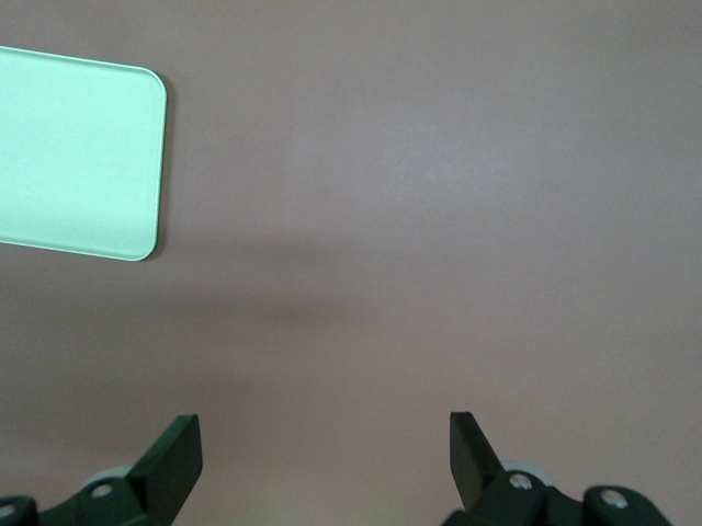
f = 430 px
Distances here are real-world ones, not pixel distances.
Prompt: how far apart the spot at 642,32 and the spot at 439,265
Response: about 40.3 cm

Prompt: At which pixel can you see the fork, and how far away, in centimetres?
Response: no fork in this image

